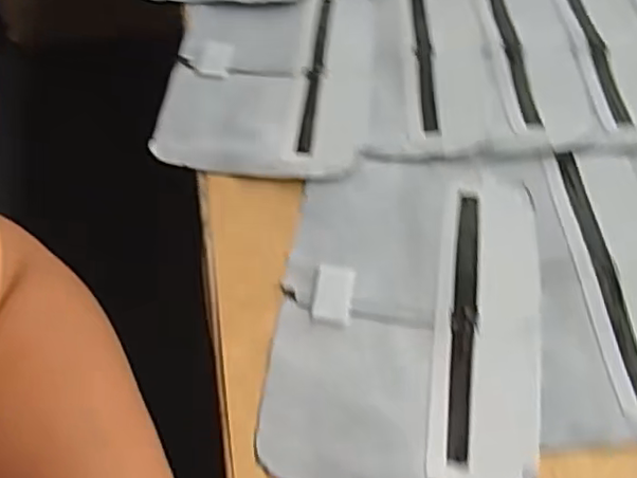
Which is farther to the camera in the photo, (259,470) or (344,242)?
(344,242)

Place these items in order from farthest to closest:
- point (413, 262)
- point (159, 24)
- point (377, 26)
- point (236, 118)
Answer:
point (159, 24)
point (377, 26)
point (236, 118)
point (413, 262)

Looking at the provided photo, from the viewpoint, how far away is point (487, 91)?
42.9 centimetres

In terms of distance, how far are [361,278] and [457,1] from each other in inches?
9.55

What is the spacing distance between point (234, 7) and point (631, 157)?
28.4 centimetres

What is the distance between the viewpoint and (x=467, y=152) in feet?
1.310

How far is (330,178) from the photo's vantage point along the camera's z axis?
1.271 ft

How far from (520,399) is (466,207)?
11.4 centimetres

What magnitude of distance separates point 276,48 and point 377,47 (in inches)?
2.67

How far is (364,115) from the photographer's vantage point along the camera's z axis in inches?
16.25

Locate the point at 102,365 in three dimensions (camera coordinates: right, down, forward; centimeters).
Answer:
(-9.4, 5.5, 29.0)

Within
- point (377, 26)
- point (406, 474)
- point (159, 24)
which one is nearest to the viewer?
point (406, 474)

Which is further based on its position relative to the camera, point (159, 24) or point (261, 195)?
point (159, 24)

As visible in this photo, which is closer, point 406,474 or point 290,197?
point 406,474

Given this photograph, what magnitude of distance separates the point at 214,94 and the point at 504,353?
0.790 feet

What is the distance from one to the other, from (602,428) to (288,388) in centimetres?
14.9

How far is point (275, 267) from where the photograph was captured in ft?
1.174

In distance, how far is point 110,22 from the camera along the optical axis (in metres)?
1.317

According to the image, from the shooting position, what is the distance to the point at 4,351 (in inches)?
10.86

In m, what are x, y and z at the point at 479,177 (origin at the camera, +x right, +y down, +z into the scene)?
(0.096, -0.037, 0.393)

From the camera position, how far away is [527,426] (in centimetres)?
31.2

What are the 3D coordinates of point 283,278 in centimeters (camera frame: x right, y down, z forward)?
(-1.9, 2.1, 35.2)

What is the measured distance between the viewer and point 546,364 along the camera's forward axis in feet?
1.071
